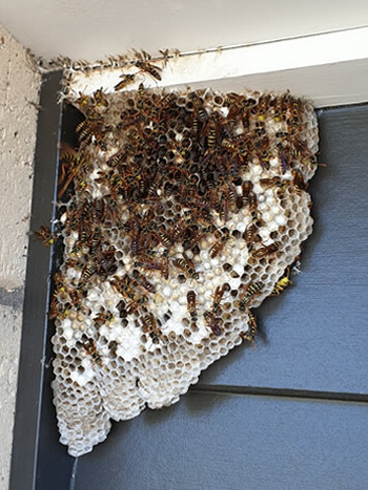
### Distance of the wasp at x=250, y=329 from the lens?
Its depth is about 40.1 centimeters.

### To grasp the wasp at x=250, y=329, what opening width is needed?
roughly 0.6 centimeters

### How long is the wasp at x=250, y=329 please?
I'd say 1.7 centimeters.

